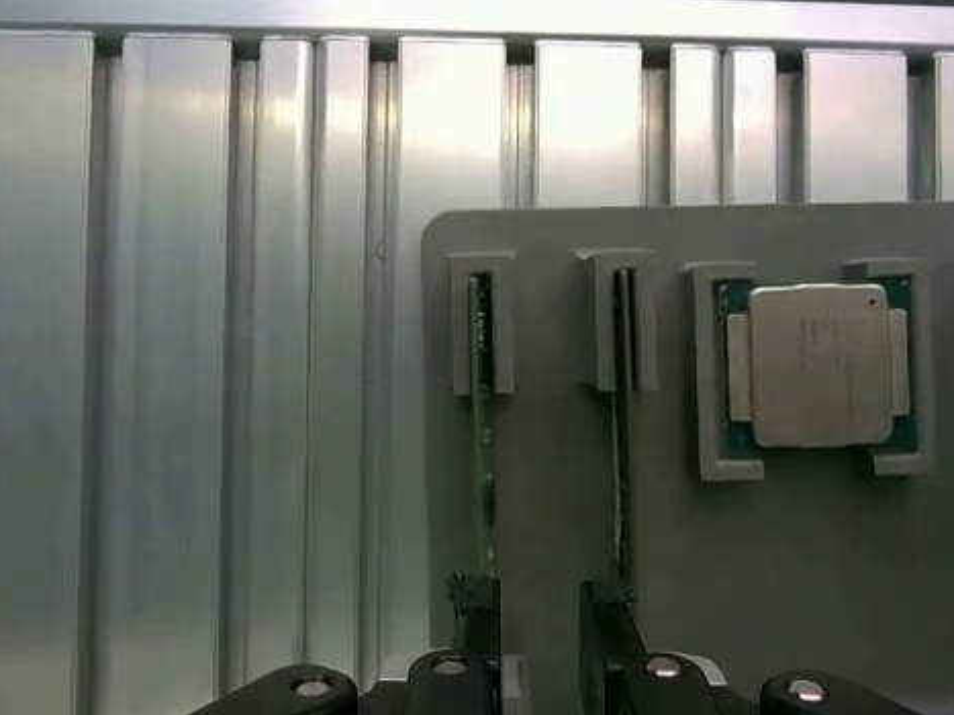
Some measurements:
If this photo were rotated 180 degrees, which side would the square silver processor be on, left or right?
left
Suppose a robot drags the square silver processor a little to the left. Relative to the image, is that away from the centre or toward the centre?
toward the centre
